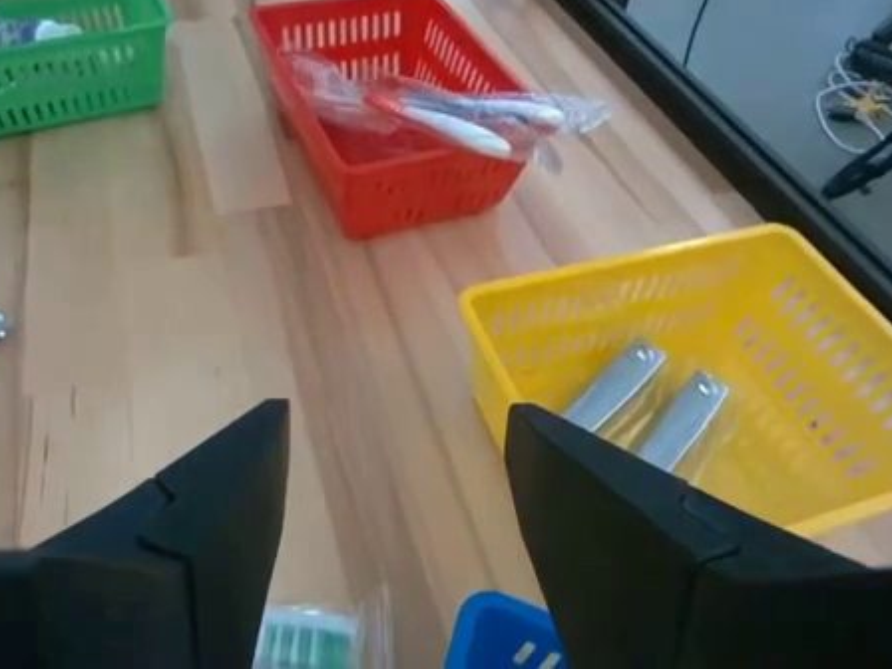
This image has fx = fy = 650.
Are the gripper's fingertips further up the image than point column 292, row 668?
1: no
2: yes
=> 2
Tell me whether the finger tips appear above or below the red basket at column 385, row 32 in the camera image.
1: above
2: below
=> 2
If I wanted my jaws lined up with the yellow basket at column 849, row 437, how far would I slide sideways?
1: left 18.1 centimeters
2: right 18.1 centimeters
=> 2
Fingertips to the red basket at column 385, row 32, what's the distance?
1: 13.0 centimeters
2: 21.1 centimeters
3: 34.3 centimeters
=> 3
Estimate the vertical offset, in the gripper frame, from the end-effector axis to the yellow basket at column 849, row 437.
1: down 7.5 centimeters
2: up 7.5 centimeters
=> 1
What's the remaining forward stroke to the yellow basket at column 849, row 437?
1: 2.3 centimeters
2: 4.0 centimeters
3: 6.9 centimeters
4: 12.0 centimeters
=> 4
